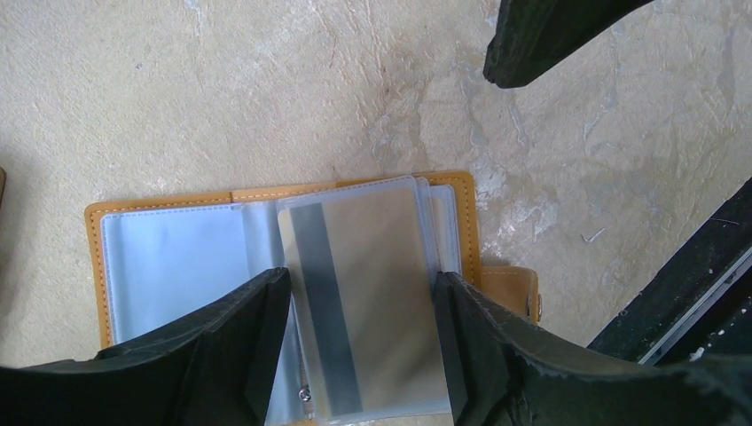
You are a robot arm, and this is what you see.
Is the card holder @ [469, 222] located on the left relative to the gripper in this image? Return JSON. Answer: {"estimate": false}
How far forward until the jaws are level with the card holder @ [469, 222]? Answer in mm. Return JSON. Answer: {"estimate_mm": 27}
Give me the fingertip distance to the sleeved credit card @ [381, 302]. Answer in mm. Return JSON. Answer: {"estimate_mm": 13}
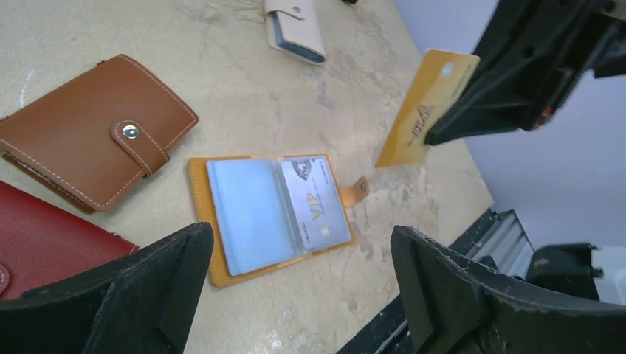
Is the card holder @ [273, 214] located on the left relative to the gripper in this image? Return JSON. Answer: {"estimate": true}
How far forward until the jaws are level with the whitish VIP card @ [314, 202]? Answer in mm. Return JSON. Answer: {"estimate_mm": 111}
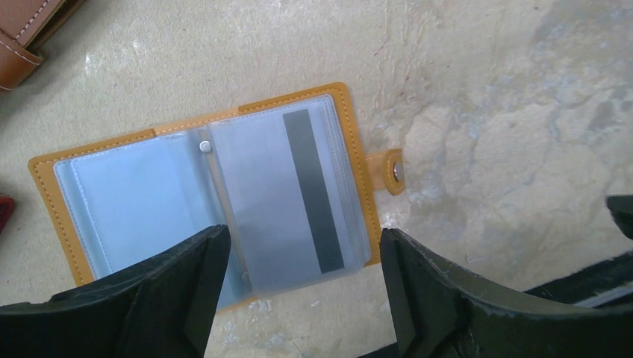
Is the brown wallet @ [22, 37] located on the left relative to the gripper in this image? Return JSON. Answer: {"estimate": true}
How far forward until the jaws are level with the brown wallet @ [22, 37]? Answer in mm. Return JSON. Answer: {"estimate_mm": 53}
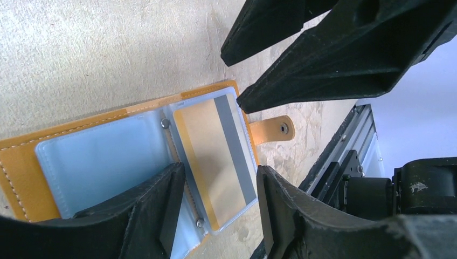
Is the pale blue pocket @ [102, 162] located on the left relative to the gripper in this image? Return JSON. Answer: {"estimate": true}
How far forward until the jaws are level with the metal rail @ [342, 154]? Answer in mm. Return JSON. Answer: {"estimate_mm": 153}
